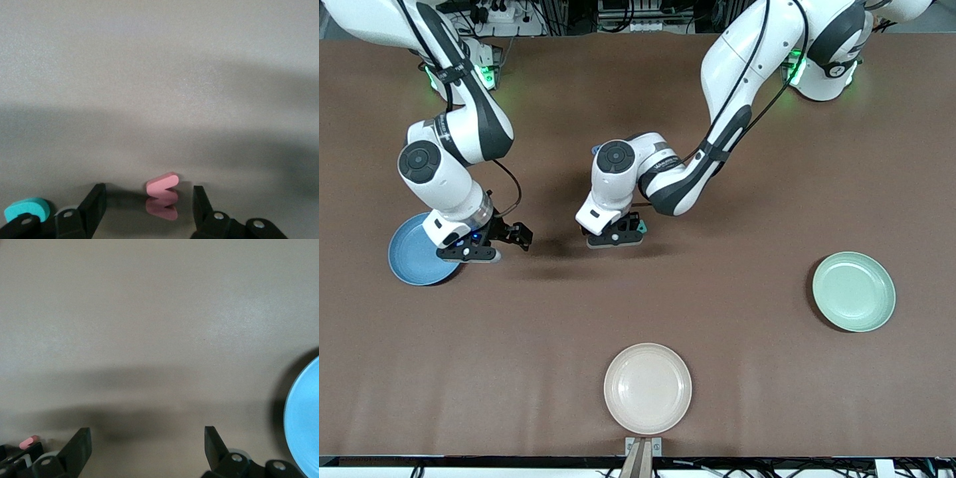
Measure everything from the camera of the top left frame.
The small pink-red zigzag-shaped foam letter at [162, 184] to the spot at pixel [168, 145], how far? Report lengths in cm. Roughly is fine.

about 3 cm

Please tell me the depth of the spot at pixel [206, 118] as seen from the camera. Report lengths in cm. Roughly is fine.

about 16 cm

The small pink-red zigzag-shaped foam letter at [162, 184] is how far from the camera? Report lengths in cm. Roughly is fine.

about 15 cm

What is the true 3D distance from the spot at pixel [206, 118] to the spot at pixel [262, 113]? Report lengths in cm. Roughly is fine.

about 5 cm

